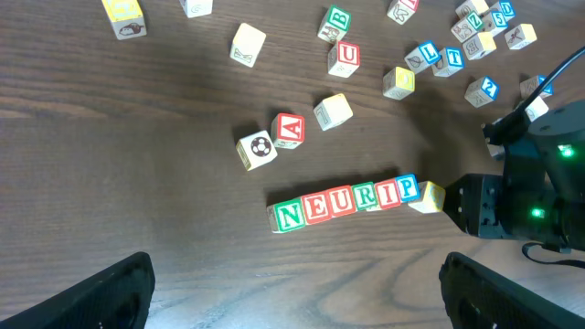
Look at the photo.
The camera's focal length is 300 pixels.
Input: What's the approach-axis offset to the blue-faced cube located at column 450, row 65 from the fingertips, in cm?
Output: 37 centimetres
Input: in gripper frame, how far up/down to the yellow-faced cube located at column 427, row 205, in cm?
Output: Down: 13 centimetres
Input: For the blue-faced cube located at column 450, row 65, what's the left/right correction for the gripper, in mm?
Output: Right: 223 millimetres
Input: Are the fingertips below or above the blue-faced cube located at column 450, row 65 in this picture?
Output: Below
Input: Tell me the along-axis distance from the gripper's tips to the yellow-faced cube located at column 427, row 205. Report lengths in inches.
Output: 9 inches
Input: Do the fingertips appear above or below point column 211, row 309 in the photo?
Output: Above
